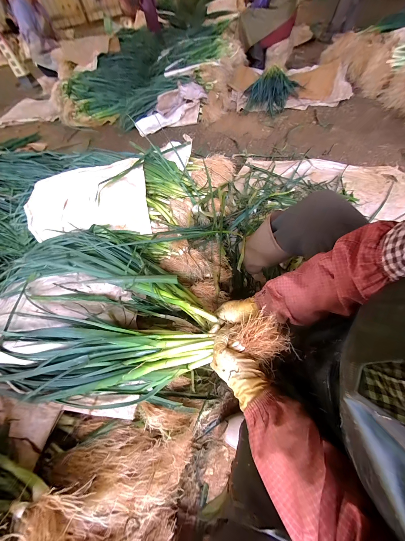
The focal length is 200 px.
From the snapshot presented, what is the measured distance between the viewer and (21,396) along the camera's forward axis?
1.519 ft

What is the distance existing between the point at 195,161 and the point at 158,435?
0.966 m

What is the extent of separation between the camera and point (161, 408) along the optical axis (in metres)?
0.463

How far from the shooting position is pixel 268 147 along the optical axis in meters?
1.280

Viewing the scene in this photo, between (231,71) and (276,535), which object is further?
(231,71)

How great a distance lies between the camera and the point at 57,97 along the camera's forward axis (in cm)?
183.4

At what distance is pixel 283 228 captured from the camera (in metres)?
0.510

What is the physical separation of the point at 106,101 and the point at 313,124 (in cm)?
182.4

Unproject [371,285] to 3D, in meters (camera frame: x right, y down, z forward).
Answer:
(0.245, 0.022, 0.286)

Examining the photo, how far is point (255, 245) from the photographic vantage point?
66.8cm

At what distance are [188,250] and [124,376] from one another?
0.370m

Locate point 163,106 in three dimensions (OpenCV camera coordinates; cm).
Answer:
(-30.6, -129.8, 155.6)

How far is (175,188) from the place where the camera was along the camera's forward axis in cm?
72.2

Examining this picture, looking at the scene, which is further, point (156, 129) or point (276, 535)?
point (156, 129)

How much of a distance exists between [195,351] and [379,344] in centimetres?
29.6

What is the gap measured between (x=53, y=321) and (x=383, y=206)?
4.584 feet

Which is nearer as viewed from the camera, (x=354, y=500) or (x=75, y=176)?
(x=354, y=500)

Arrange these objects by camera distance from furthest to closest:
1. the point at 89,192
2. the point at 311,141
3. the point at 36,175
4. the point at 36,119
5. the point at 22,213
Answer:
the point at 36,119 → the point at 311,141 → the point at 36,175 → the point at 22,213 → the point at 89,192

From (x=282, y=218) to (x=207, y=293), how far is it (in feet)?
0.947

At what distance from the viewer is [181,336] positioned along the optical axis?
407 millimetres

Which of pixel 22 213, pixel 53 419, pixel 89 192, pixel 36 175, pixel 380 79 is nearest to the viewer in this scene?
pixel 53 419

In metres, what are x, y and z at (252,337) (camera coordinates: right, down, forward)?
(0.088, 0.117, 0.346)

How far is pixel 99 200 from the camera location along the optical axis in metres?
0.698
